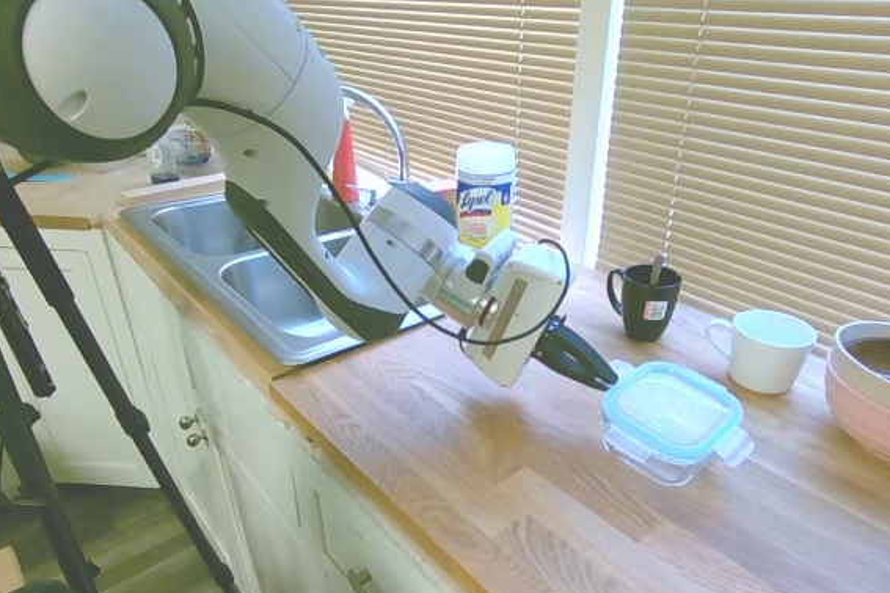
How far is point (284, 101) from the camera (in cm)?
44.5
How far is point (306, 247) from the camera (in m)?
0.55
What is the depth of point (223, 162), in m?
0.49
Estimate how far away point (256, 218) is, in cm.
50.7
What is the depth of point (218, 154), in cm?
48.9
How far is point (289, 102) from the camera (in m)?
0.45
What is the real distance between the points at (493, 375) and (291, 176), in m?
0.39
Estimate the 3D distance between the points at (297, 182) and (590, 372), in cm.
40.0
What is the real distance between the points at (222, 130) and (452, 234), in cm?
26.9
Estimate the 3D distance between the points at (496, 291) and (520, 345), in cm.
7.9
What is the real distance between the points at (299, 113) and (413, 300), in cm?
25.1
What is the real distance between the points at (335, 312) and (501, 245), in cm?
19.7
